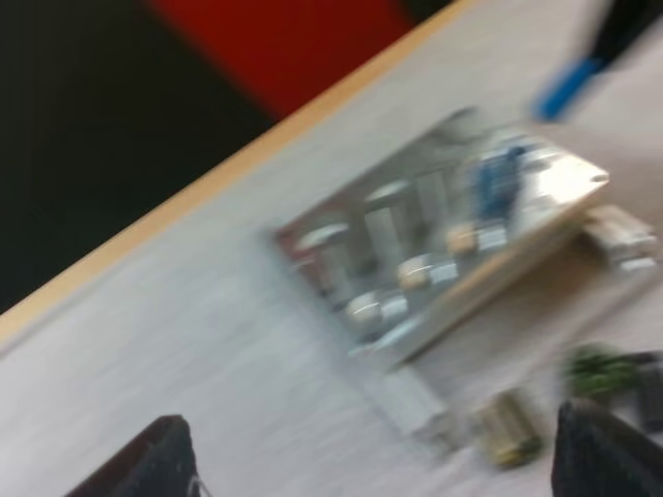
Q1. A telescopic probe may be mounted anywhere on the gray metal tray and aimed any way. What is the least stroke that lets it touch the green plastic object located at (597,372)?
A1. Approx. 3.4 in.

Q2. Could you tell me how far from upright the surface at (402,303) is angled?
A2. Approx. 87 deg.

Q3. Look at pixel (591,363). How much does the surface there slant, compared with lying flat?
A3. Approx. 4 deg.

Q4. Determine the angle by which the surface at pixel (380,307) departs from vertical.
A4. Approx. 86 deg.

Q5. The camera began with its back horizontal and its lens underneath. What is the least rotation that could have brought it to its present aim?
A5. Approx. 46 deg.

